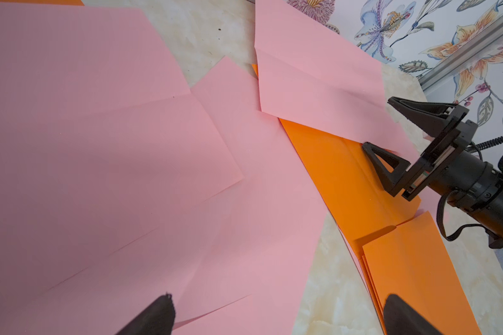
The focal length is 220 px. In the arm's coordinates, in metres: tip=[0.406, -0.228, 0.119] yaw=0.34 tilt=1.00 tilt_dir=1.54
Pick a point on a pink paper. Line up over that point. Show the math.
Pink paper: pixel (59, 166)
Going straight down, the gripper lands at: (217, 301)
Error right in the picture ~ -0.125 m
Error up in the picture ~ 0.084 m
Picture right, in the arm's axes = (cos(yaw), sin(yaw)) = (cos(0.34), sin(0.34)) = (0.943, 0.333)
Picture up, in the arm's axes = (-sin(yaw), cos(yaw)) = (-0.333, 0.943)
Move = error right * picture right + error up * picture up = -0.125 * (0.943, 0.333) + 0.084 * (-0.333, 0.943) = (-0.146, 0.038) m
New position = tip + move = (0.406, -0.228) + (-0.146, 0.038) = (0.260, -0.190) m
Length of the move = sqrt((-0.146)**2 + 0.038**2) = 0.151 m
Lined up before the move (within 0.02 m)? 0.151 >= 0.02, so no
